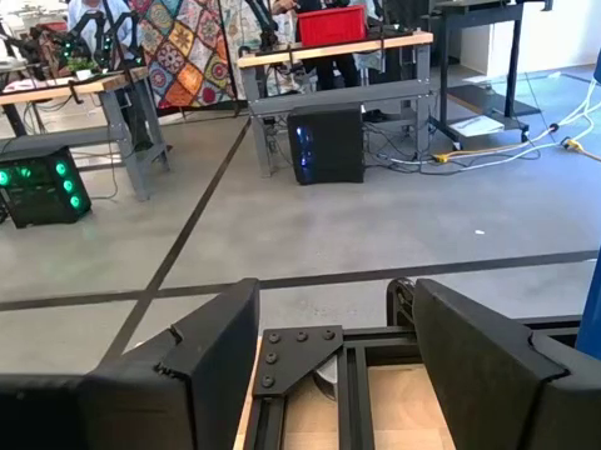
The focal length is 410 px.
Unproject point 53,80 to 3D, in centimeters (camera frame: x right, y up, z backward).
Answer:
(-156.5, 91.5, -254.4)

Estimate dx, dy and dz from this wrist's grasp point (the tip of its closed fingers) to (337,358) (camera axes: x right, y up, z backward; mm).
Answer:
(16, -75, -179)

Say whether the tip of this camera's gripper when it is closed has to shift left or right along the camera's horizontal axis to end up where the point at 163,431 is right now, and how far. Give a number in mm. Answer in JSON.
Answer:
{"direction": "left", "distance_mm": 27}

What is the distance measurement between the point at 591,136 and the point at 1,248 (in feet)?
13.307

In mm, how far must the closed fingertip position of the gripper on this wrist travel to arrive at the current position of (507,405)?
51

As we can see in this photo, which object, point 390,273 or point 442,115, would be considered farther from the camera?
point 442,115

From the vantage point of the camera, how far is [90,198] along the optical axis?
3087mm

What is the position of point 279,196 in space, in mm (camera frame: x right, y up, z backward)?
(-137, 185, -2671)

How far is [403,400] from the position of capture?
0.266 m

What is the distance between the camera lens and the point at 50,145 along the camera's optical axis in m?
2.726

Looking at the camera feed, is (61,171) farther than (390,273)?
Yes

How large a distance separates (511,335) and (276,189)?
2730mm

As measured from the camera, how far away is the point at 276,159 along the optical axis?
3.136 metres

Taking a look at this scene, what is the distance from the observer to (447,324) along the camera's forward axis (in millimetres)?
85

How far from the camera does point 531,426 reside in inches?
2.36

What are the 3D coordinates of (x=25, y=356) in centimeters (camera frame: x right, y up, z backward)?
(-111.5, -53.6, -161.9)

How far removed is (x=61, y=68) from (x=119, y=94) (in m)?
0.387

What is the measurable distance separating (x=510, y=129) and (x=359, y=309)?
6.666 feet

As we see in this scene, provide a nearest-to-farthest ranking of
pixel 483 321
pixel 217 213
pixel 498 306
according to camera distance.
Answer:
pixel 483 321 < pixel 498 306 < pixel 217 213

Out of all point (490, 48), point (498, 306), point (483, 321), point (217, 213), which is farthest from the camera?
point (490, 48)

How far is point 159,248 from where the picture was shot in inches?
89.20

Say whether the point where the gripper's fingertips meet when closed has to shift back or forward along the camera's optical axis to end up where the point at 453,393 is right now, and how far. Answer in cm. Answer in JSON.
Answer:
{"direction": "back", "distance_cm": 2.6}

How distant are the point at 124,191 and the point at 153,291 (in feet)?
4.905

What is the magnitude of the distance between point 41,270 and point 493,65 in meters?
4.896

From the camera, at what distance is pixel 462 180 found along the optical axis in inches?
99.43

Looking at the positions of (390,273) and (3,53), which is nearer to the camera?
(390,273)

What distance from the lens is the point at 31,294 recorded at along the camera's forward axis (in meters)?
2.019
